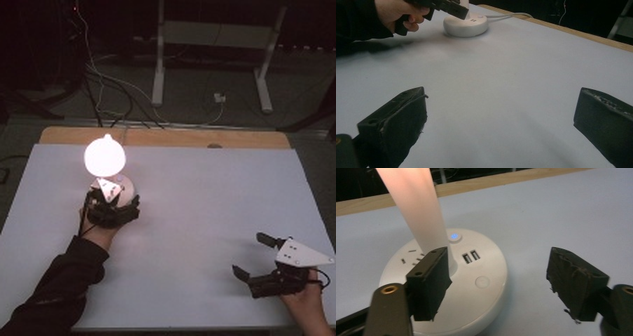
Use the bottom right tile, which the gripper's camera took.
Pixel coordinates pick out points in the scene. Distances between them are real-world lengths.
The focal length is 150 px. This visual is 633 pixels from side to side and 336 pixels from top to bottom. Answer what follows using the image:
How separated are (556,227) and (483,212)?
0.11m

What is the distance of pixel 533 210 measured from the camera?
9.80 inches

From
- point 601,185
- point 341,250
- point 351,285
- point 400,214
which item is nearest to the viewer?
point 351,285

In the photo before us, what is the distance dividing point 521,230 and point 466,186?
7.84 inches

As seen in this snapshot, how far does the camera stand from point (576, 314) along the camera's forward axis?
0.238ft

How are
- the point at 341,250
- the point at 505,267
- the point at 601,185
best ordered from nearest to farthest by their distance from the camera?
the point at 505,267
the point at 341,250
the point at 601,185

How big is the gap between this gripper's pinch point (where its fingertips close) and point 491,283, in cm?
2.6

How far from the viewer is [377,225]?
0.766 feet

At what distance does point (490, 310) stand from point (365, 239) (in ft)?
0.68

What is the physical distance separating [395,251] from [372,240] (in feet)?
0.16

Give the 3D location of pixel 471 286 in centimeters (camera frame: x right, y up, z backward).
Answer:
(-1.2, -2.9, -12.9)

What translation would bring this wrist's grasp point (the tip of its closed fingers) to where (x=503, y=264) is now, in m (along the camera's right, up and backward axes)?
(0.009, -0.004, -0.030)

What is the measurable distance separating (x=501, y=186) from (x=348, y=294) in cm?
29.3

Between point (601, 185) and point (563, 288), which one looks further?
point (601, 185)

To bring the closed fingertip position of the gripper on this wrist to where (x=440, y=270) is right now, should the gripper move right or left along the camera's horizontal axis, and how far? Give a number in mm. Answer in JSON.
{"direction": "left", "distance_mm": 33}

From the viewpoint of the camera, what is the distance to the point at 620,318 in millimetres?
54

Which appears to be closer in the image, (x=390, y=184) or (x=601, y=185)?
(x=390, y=184)

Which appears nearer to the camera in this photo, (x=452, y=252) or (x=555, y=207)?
(x=452, y=252)

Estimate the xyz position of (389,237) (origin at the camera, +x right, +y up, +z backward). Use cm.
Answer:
(-13.5, 2.1, -21.4)

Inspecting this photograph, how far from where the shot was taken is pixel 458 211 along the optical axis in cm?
25.1

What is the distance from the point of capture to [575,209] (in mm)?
250

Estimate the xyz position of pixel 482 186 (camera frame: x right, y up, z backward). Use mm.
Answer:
(-4, 146, -338)

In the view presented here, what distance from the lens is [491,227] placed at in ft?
0.73

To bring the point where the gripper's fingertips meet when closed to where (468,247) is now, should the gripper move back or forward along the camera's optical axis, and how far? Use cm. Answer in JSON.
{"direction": "forward", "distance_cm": 4.4}

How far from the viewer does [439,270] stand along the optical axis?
0.266ft

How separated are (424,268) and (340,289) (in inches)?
6.27

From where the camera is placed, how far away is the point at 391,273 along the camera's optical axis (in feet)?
0.45
